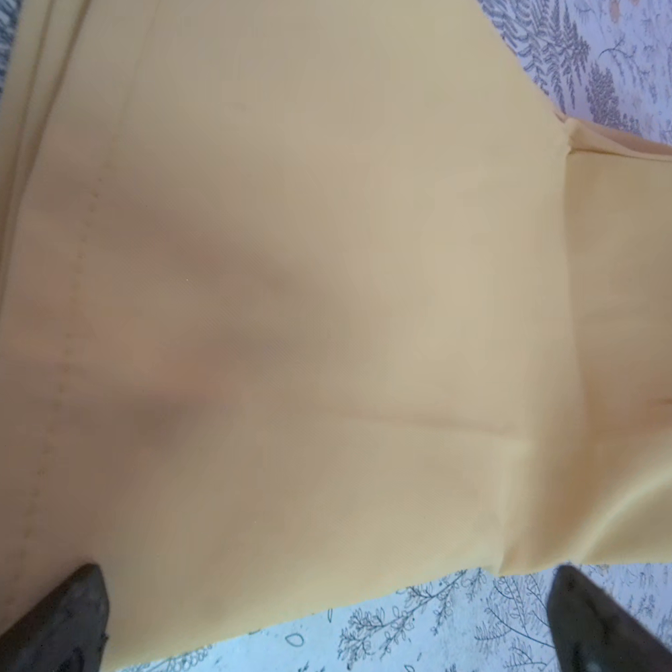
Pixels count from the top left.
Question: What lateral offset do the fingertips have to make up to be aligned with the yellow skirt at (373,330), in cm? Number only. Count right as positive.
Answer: +1.3

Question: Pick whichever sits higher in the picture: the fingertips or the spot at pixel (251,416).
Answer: the spot at pixel (251,416)

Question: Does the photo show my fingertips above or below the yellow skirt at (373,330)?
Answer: below

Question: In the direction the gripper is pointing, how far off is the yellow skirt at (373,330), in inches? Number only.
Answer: 2.9

